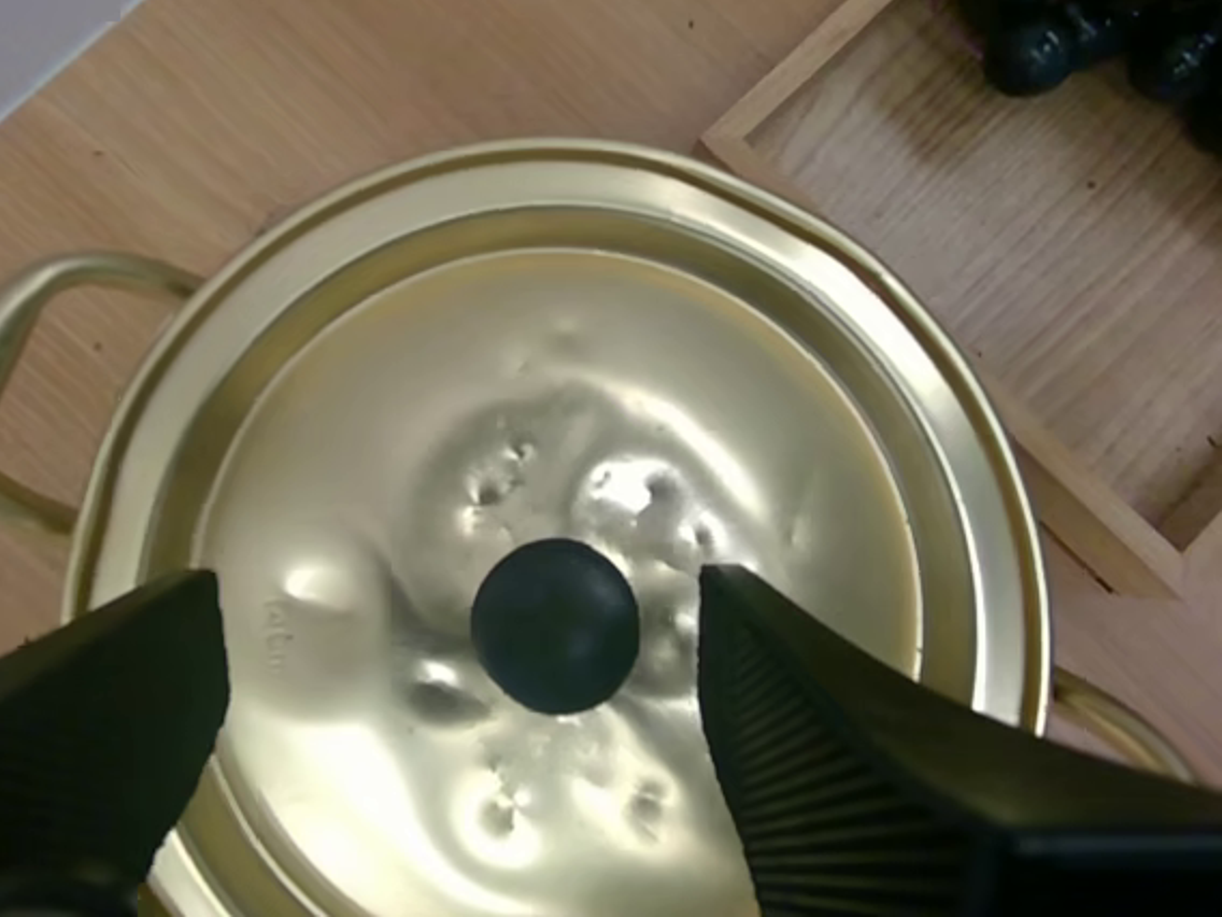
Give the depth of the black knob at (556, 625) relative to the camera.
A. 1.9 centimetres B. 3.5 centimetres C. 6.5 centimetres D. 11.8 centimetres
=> D. 11.8 centimetres
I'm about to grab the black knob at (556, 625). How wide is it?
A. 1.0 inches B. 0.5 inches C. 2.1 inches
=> A. 1.0 inches
